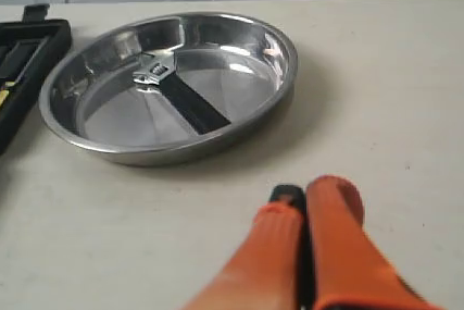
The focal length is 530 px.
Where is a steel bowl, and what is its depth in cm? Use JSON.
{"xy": [234, 60], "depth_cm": 56.7}
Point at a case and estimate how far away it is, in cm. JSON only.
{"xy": [9, 58], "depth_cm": 54.9}
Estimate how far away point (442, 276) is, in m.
0.340
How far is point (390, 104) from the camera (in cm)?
49.0
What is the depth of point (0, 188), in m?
0.425
